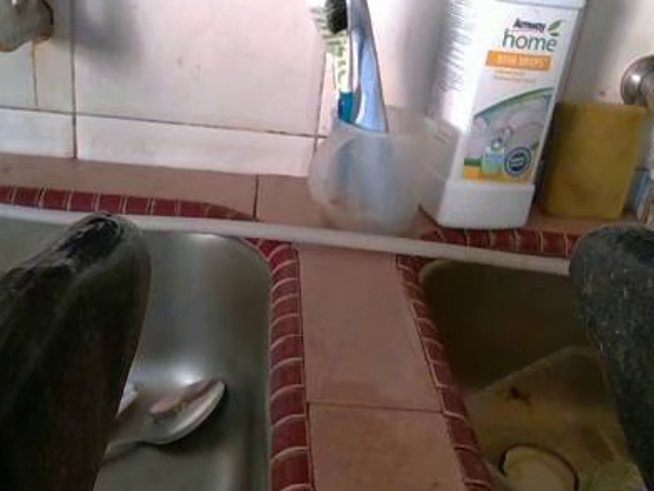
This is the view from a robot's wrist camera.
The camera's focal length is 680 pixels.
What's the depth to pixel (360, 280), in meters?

0.405 meters

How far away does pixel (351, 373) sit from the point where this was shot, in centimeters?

32.7 centimeters

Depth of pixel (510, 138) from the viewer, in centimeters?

45.6 centimeters

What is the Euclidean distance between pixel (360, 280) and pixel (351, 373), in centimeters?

8.9 centimeters

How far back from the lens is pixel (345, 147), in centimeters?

42.5 centimeters

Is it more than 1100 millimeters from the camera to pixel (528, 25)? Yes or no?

no

